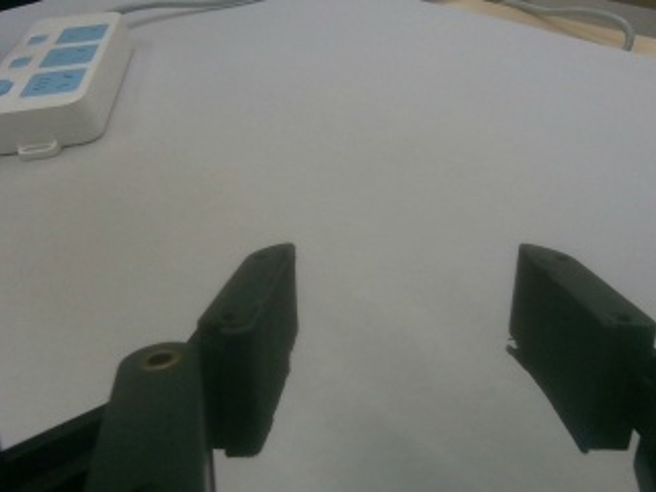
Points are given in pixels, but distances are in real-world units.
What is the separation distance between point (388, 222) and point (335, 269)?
1.59 inches

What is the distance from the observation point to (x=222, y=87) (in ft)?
1.122

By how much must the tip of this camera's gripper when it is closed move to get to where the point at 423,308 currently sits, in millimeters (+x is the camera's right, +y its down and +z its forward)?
(22, 18, 76)

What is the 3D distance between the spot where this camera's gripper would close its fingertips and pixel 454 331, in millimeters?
80

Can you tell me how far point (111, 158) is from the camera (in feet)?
0.935

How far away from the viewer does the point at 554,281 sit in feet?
0.260

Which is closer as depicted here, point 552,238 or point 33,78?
point 552,238

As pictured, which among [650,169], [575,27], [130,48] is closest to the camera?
[650,169]

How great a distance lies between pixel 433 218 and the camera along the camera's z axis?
8.87 inches

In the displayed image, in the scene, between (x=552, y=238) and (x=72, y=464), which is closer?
(x=72, y=464)

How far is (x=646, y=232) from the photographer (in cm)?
20.7

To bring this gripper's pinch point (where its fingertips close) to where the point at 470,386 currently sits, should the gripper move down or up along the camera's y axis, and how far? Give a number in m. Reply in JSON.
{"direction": "down", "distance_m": 0.044}

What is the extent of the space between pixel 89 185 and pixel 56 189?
18 millimetres

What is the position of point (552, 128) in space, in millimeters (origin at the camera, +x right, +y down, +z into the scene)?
(145, -76, 275)

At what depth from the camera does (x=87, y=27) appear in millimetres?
368

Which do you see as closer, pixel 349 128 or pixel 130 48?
pixel 349 128

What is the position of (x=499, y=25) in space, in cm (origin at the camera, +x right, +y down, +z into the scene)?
(15.6, -20.1, 39.1)

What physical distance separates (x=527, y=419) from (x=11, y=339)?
0.208m

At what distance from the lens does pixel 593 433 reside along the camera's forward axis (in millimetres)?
69

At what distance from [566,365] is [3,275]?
0.244 m

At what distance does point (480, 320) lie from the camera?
0.592ft

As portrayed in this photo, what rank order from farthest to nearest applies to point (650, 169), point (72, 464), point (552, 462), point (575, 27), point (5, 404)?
point (575, 27) → point (650, 169) → point (5, 404) → point (552, 462) → point (72, 464)

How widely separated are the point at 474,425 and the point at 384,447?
3.3cm

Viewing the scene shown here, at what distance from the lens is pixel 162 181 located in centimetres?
26.5

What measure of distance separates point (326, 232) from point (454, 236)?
0.063 meters

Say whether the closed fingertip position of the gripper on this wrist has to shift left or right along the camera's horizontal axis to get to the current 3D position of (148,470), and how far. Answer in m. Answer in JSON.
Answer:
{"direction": "left", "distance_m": 0.038}

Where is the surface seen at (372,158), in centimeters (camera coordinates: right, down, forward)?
(2.7, -5.2, 26.5)
